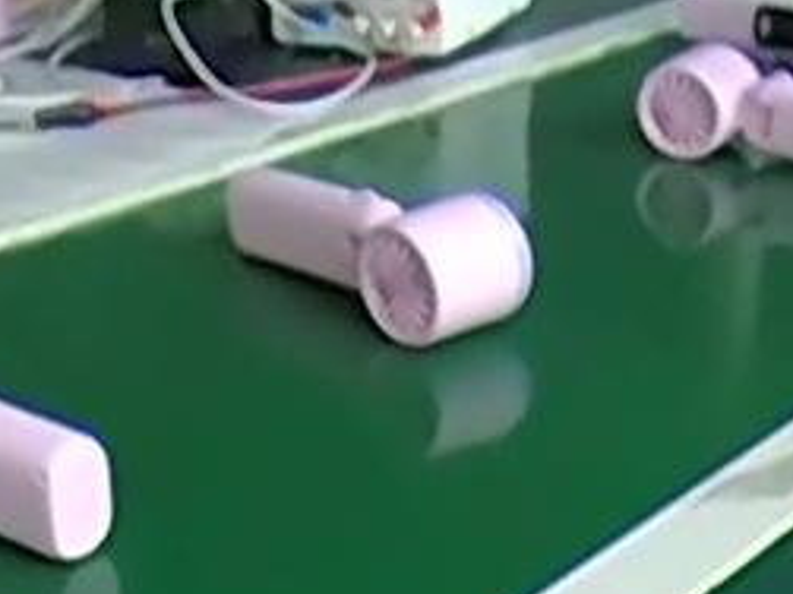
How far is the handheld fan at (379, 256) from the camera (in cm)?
81.2
